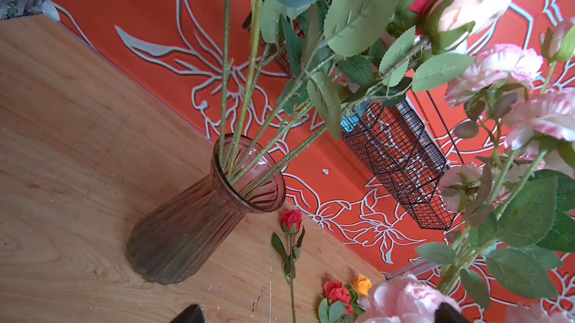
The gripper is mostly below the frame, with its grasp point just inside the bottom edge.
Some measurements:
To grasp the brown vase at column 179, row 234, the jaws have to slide left.
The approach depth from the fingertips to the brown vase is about 16.2 centimeters.
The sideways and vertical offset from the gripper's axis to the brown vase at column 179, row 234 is 16.2 centimeters left and 8.8 centimeters down.
